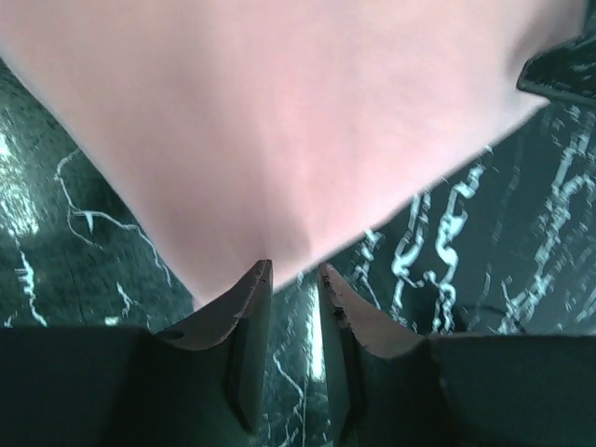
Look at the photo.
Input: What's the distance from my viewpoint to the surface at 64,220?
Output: About 0.154 m.
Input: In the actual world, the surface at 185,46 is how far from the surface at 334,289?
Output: About 0.105 m.
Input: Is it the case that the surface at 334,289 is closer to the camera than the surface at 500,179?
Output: Yes.
